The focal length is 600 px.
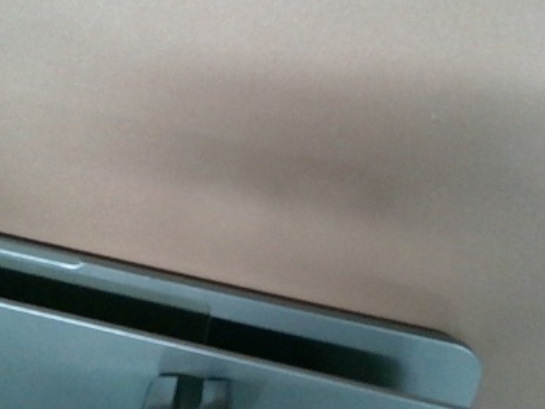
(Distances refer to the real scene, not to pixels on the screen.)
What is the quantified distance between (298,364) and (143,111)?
9.0 centimetres

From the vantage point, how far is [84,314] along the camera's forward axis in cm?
18.4

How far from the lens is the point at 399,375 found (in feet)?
0.611

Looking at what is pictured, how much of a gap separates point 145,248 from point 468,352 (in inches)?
4.03

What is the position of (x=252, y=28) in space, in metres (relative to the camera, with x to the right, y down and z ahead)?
(-0.006, -0.048, 0.164)

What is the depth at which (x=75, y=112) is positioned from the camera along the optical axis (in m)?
0.172

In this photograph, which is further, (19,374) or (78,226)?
(78,226)

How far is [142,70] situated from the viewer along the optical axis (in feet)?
0.550

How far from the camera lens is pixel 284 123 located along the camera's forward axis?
17.2 centimetres

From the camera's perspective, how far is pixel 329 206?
179 mm

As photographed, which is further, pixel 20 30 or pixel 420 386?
pixel 420 386

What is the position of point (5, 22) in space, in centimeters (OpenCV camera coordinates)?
(-7.6, -5.2, 16.4)

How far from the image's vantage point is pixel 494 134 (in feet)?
0.562

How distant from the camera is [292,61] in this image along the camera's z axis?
0.166 m

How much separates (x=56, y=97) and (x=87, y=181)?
0.026 m

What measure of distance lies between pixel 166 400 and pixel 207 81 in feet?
0.281

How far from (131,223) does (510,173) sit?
11.2 centimetres

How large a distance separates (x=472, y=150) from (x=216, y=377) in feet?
0.310

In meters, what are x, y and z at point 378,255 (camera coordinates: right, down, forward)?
(0.031, 0.015, 0.183)

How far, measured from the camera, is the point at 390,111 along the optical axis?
6.68 inches

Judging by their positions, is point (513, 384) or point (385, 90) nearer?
point (385, 90)
